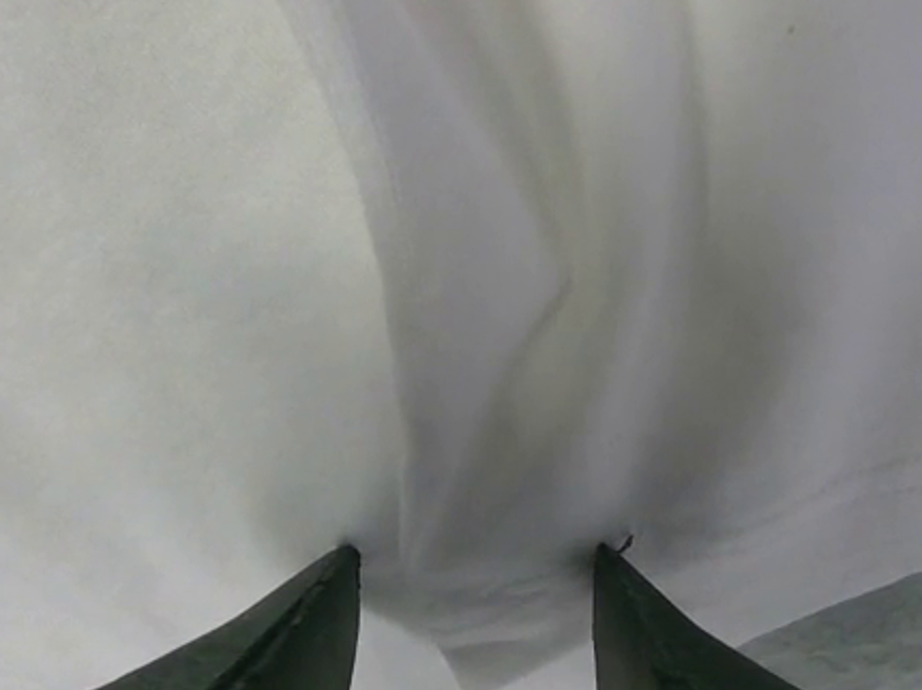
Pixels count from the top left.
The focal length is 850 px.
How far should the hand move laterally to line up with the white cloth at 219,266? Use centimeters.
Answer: left 3.2
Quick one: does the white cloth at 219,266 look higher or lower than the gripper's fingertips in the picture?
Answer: higher
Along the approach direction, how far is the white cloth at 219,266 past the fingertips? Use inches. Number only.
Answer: 0.3
